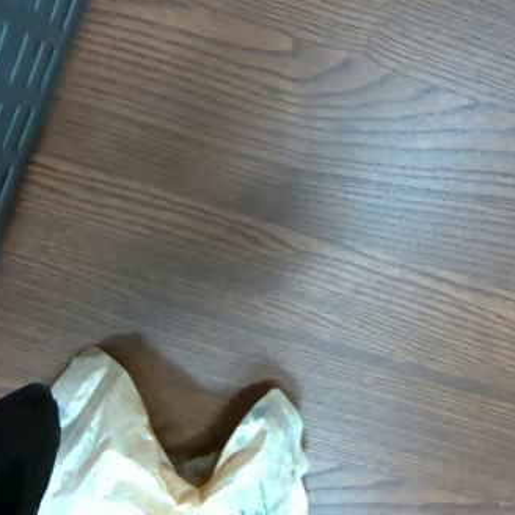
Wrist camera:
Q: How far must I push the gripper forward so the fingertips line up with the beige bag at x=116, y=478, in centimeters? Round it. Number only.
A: 14
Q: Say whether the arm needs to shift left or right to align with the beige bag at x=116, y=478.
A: left
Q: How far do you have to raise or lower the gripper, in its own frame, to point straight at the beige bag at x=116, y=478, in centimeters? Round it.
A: 20 down
